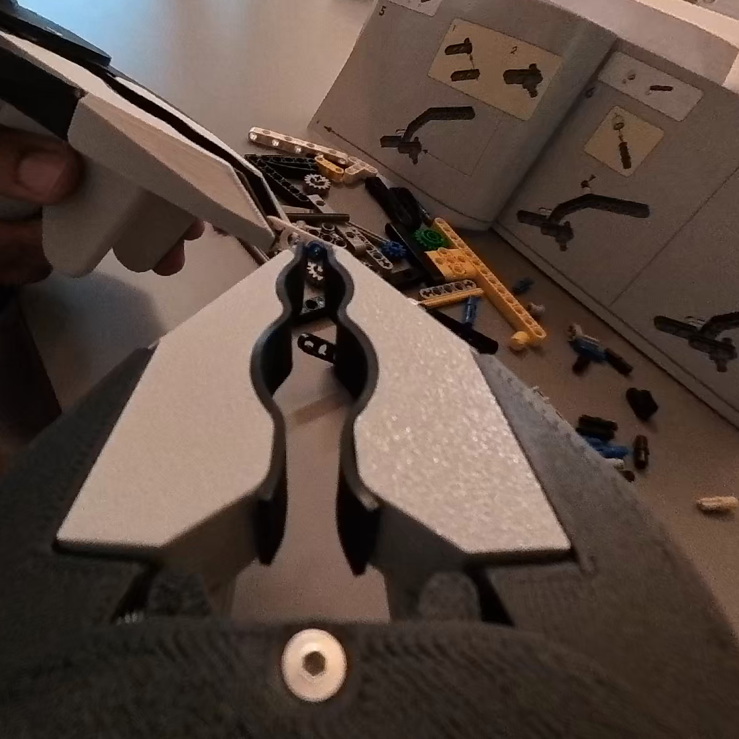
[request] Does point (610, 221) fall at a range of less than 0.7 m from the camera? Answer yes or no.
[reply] yes
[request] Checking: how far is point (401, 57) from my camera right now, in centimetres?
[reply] 33.7 cm
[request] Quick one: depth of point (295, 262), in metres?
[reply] 0.119 m
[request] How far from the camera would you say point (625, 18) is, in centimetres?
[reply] 28.5 cm
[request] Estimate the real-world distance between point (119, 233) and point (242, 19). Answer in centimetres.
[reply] 48.3 cm
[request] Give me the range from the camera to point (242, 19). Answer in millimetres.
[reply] 504 mm
